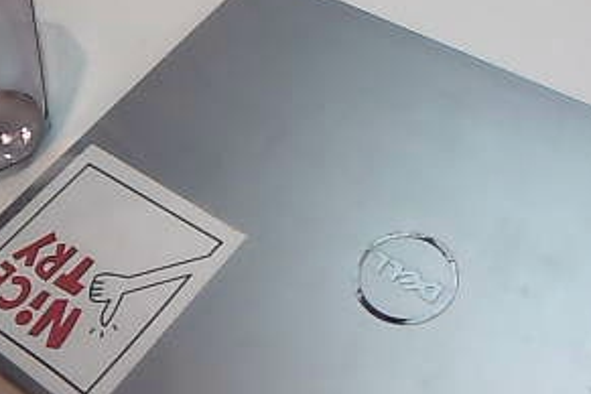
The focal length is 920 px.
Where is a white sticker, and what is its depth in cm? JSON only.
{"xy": [106, 256], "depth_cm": 37.4}
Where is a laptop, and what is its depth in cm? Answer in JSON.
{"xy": [565, 368], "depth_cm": 32.8}
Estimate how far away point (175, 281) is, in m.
0.363
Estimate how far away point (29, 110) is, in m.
0.420
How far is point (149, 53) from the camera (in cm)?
47.2
